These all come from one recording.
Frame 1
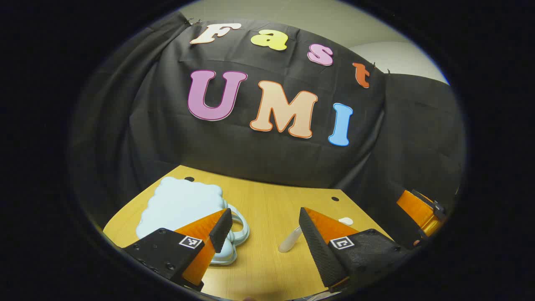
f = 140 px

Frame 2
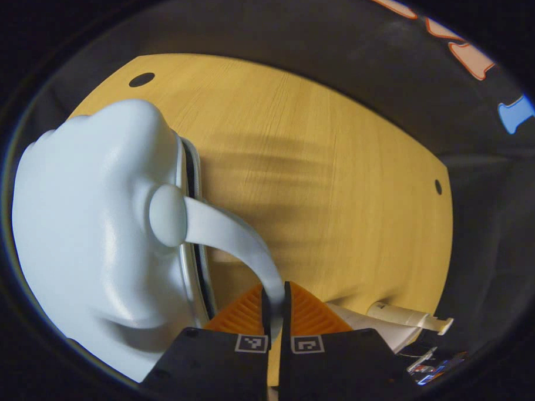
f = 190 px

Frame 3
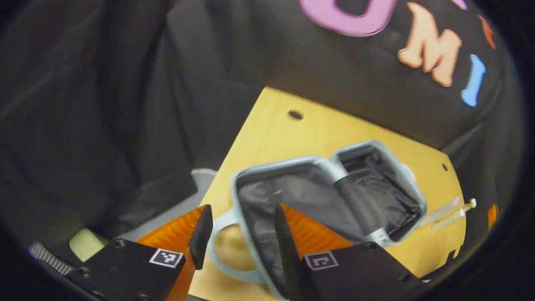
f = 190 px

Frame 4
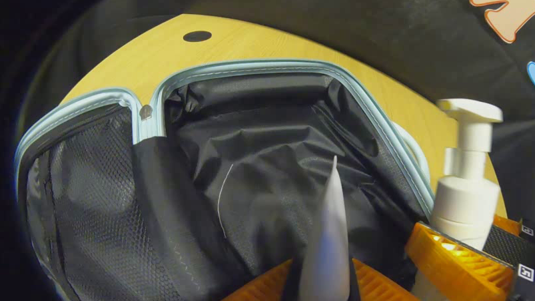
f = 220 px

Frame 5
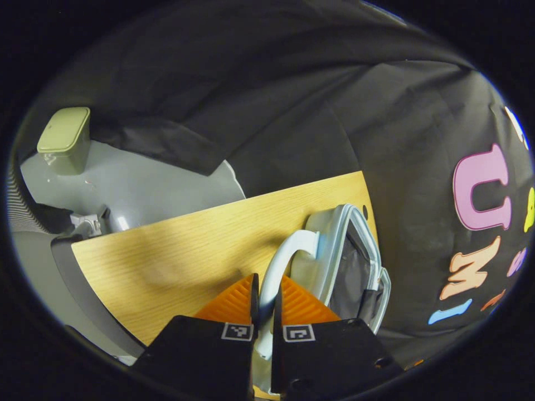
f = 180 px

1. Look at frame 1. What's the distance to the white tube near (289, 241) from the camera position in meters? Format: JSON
{"value_m": 0.260}
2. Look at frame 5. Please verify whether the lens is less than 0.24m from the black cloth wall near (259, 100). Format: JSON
{"value": false}
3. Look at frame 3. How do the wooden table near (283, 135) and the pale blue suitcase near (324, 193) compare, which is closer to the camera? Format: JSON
{"value": "pale blue suitcase"}
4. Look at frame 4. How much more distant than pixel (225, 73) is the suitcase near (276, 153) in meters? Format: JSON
{"value_m": 0.032}
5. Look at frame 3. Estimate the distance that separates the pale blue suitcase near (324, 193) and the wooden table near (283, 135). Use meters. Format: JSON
{"value_m": 0.246}
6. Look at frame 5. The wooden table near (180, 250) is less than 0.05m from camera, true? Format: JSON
{"value": false}
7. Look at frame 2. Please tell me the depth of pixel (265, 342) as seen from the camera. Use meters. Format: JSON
{"value_m": 0.057}
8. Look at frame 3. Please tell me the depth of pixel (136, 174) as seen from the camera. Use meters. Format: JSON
{"value_m": 0.619}
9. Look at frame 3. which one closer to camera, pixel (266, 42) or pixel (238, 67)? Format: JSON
{"value": "pixel (266, 42)"}
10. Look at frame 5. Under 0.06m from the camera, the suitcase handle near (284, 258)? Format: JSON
{"value": false}
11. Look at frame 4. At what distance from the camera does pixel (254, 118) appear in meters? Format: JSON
{"value_m": 0.246}
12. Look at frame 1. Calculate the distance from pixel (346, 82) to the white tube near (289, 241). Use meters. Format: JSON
{"value_m": 0.967}
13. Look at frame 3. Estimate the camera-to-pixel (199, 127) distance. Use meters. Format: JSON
{"value_m": 0.868}
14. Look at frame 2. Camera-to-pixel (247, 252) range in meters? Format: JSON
{"value_m": 0.102}
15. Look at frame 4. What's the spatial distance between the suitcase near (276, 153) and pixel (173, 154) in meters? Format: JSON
{"value_m": 0.122}
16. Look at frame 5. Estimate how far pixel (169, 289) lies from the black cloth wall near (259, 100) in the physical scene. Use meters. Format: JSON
{"value_m": 0.634}
